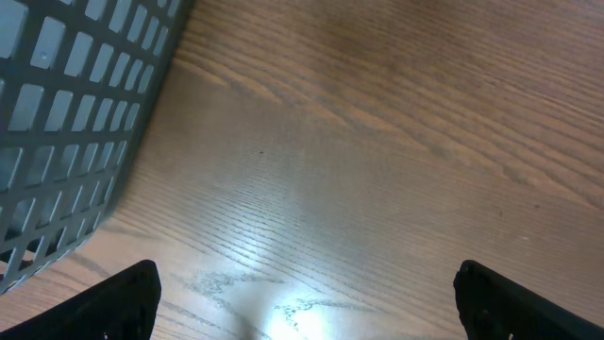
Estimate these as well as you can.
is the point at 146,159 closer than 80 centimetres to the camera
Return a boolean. true
